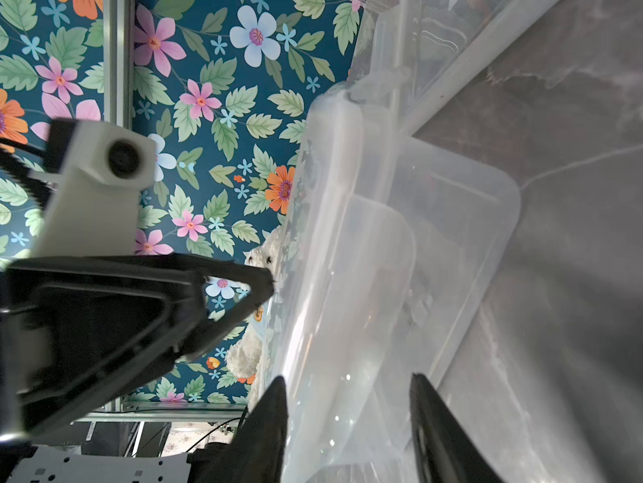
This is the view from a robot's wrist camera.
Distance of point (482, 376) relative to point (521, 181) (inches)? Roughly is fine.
3
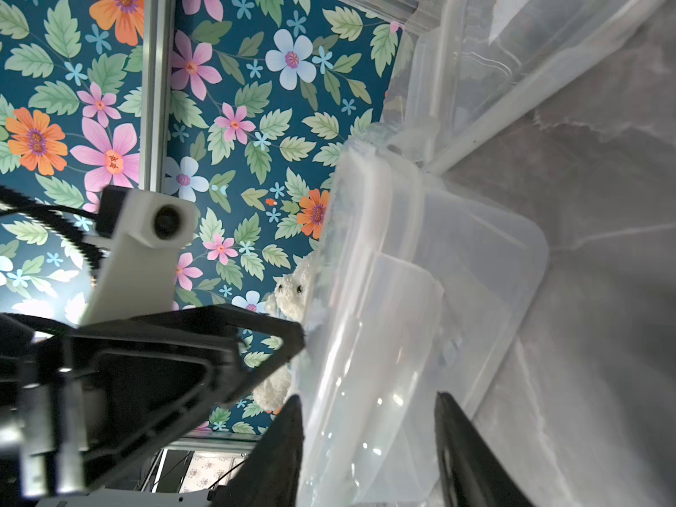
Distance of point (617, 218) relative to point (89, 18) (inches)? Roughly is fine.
29
